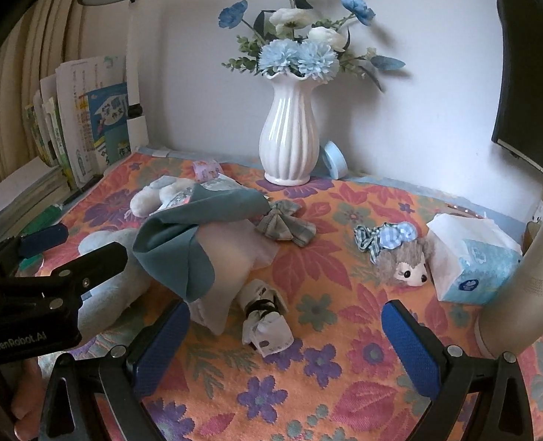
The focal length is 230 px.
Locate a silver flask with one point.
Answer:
[533, 265]

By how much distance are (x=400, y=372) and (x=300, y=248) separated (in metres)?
0.150

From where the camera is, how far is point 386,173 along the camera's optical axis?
40.4 centimetres

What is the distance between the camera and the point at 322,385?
0.378ft

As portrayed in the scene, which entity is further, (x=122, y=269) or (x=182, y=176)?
(x=182, y=176)

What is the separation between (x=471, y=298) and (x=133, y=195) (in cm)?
46.3

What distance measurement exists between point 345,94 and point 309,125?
131 mm

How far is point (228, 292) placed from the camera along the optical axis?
6.01 inches

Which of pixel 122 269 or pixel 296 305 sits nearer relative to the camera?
pixel 122 269

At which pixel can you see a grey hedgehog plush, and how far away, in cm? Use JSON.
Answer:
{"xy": [404, 265], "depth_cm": 16.7}

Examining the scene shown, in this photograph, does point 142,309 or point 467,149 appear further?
point 467,149

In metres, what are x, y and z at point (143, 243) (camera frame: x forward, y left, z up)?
(0.138, 0.088, -0.014)

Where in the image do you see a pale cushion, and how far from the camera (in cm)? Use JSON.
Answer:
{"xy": [233, 265], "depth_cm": 16.4}

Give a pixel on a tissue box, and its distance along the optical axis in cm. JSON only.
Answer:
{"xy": [470, 269], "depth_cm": 13.3}

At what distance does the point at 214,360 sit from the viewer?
130 mm

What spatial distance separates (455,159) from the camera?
33.5cm

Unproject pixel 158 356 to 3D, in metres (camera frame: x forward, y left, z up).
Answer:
(0.067, 0.044, -0.050)

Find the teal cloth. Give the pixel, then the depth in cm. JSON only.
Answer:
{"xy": [178, 248], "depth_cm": 13.7}

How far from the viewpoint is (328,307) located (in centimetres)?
16.9

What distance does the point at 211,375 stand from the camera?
12.0cm

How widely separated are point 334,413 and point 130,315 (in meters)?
0.171

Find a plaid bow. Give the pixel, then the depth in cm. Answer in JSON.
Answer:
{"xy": [286, 225], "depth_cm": 23.7}

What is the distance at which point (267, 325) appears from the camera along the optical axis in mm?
129
